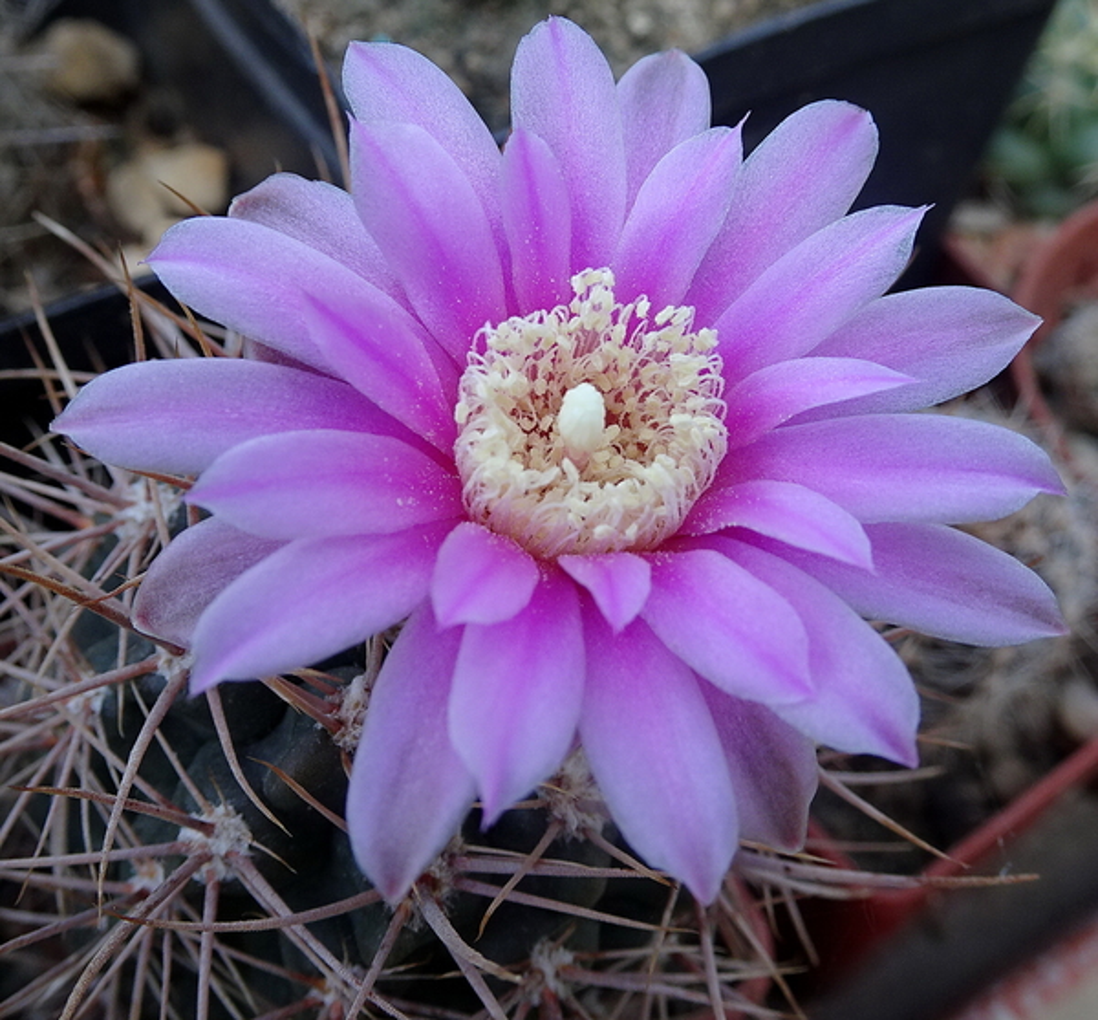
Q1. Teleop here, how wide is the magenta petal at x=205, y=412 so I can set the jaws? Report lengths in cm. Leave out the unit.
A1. 0.5

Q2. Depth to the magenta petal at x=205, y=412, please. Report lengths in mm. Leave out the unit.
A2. 91

